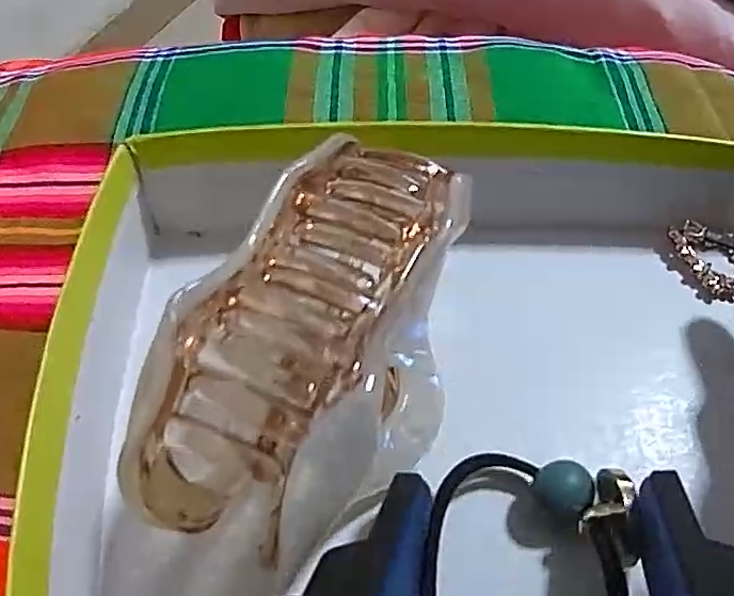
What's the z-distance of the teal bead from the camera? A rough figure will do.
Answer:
approx. 122 millimeters
